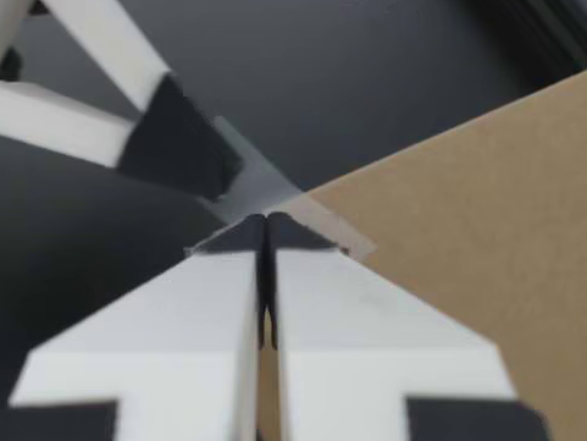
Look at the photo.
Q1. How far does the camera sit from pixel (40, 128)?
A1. 0.175 m, roughly.

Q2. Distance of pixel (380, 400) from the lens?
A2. 0.062 m, roughly.

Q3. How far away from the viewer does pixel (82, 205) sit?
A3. About 0.322 m.

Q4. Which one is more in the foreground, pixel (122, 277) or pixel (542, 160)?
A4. Should be pixel (542, 160).

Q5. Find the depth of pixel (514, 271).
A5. 0.189 m.

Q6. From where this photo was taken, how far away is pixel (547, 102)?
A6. Depth: 0.211 m.

